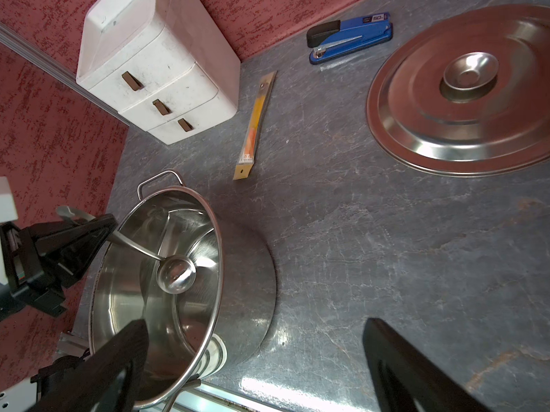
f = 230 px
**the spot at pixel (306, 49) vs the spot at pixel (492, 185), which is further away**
the spot at pixel (306, 49)

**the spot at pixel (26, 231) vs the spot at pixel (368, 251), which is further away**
the spot at pixel (368, 251)

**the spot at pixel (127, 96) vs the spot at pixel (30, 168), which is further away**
the spot at pixel (30, 168)

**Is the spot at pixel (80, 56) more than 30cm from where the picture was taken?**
yes

